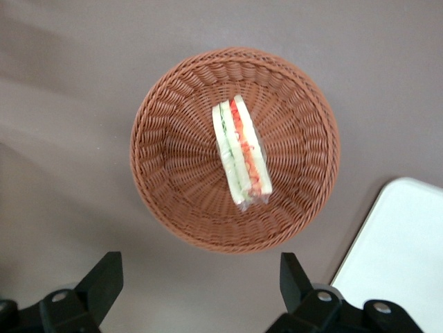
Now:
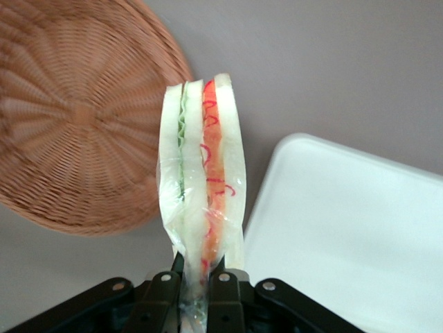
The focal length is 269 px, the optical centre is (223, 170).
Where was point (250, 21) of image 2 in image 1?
[372, 87]
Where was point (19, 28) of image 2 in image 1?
[194, 87]
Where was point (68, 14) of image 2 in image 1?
[233, 77]
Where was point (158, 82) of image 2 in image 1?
[296, 131]
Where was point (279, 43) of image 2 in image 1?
[394, 104]
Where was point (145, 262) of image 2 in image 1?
[255, 275]
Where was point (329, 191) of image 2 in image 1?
[421, 222]
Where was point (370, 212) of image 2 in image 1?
out of view
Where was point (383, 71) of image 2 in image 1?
out of view
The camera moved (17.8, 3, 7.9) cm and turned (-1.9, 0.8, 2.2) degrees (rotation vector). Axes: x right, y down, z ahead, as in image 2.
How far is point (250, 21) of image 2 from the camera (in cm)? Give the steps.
Same point in image 1: (372, 87)
Lens distortion: small
Corrected for the turn = (372, 87) rotated by (1.9, -0.8, -2.2) degrees = (365, 72)
Parallax in x = 365 − 250 = 115 px
Pixels from centre = 365 − 223 = 142 px
Depth = (focal length × move right − pixels from centre × move ahead) ÷ parallax = (269 × 17.8 − 142 × 7.9) ÷ 115 = (4788.2 − 1121.8) ÷ 115 = 3666.4 ÷ 115 = 31.9 cm
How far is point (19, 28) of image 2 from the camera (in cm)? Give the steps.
Same point in image 1: (194, 87)
Lens distortion: small
Corrected for the turn = (194, 87) rotated by (1.9, -0.8, -2.2) degrees = (186, 78)
Parallax in x = 186 − 19 = 167 px
Pixels from centre = 186 − 223 = -37 px
Depth = (focal length × move right − pixels from centre × move ahead) ÷ parallax = (269 × 17.8 − (-37) × 7.9) ÷ 167 = (4788.2 − (-292.3)) ÷ 167 = 5080.5 ÷ 167 = 30.4 cm
